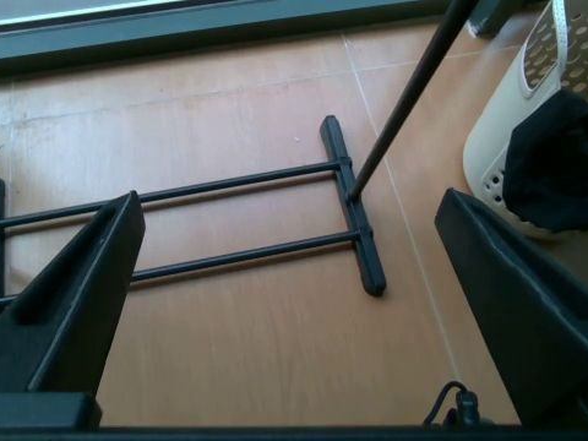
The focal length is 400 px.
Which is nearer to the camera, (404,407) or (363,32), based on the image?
(404,407)

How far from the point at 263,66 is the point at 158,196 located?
0.427m

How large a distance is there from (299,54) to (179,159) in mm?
414

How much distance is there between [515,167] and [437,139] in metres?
0.338

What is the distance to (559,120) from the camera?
58.1cm

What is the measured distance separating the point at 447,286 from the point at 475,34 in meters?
0.675

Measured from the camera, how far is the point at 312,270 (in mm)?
815

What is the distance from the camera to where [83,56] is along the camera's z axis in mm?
922

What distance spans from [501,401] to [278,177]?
0.600 meters

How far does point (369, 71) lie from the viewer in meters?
1.012

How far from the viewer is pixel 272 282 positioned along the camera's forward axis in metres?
0.798

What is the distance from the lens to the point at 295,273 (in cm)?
80.9

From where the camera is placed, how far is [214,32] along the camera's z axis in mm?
966

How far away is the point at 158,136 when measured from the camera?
89.9 cm

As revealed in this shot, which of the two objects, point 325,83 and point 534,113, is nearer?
point 534,113

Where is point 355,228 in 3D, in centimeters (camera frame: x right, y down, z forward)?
(12.5, 1.6, 83.4)

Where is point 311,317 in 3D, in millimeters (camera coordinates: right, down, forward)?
(33, 188, 778)

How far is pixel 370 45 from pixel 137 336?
0.882m

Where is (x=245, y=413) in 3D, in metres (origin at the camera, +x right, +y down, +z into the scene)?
(-0.086, 0.342, 0.704)

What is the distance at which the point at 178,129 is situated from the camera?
35.88 inches
